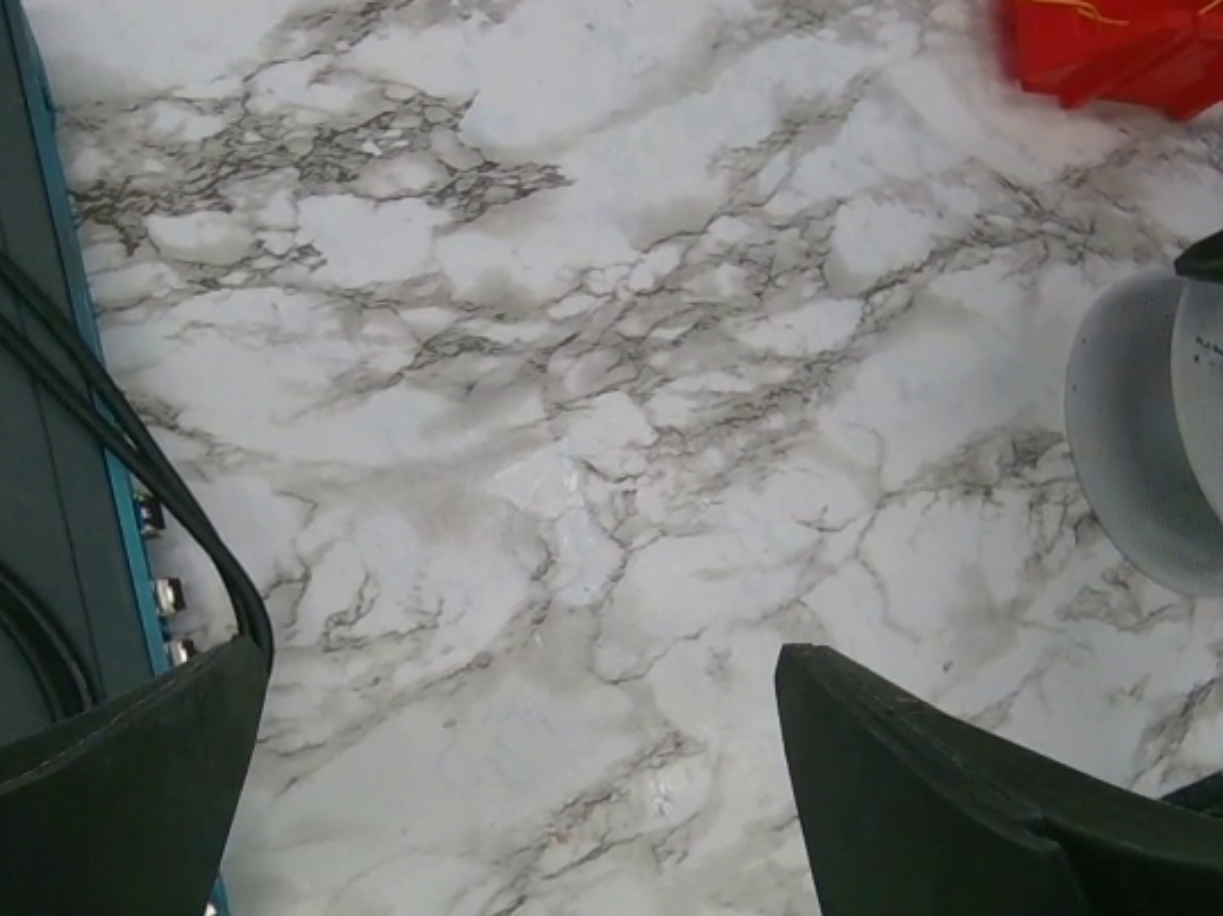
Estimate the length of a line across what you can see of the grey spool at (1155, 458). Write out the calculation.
Real size ≈ 18.4 cm
Endpoints: (1106, 294), (1196, 595)
Apparent size = √((1196 - 1106)² + (595 - 294)²) = 314 px
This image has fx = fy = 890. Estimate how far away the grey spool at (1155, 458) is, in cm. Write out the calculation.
Distance from the camera = focal length × real size / apparent size = 890 × 18.4 / 314 = 52.2 cm
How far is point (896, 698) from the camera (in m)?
0.113
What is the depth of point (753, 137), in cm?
44.9
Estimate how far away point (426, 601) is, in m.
0.371
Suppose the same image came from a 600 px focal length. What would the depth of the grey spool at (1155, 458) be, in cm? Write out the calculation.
Distance from the camera = focal length × real size / apparent size = 600 × 18.4 / 314 = 35.2 cm
